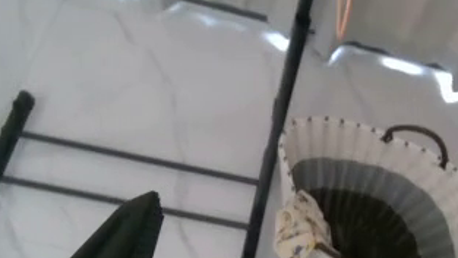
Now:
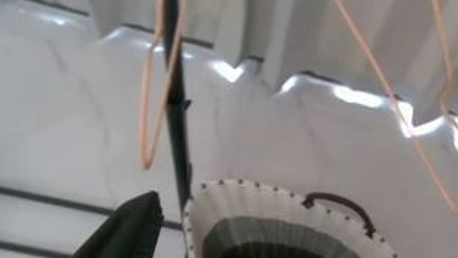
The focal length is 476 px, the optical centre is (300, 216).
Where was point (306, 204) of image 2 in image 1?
[385, 139]
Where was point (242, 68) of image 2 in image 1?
[294, 39]
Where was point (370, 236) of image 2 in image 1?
[443, 167]
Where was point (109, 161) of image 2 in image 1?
[177, 122]
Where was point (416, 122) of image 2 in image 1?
[456, 88]
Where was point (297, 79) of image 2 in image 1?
[344, 50]
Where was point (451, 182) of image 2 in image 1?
out of view
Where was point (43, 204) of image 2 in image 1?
[120, 159]
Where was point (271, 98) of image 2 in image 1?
[322, 67]
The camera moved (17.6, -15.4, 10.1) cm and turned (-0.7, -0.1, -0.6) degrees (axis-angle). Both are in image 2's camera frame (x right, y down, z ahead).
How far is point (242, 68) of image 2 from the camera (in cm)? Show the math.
Match in image 1: (294, 39)
Lens distortion: small
With the camera's turn undone = (294, 39) rotated by (0.7, 0.1, 0.6) degrees = (297, 32)
Shift in x = 297 − 242 = 55 px
Pixels from centre = 297 − 300 = -3 px
Depth = (focal length × move right − pixels from centre × move ahead) ÷ shift = (476 × 17.6 − (-3) × 10.1) ÷ 55 = (8377.6 − (-30.3)) ÷ 55 = 8407.9 ÷ 55 = 152.9 cm
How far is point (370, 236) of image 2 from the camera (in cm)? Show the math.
Match in image 1: (443, 167)
Lens distortion: small
With the camera's turn undone = (443, 167) rotated by (0.7, 0.1, 0.6) degrees = (445, 163)
Shift in x = 445 − 370 = 75 px
Pixels from centre = 445 − 300 = 145 px
Depth = (focal length × move right − pixels from centre × move ahead) ÷ shift = (476 × 17.6 − 145 × 10.1) ÷ 75 = (8377.6 − 1464.5) ÷ 75 = 6913.1 ÷ 75 = 92.2 cm
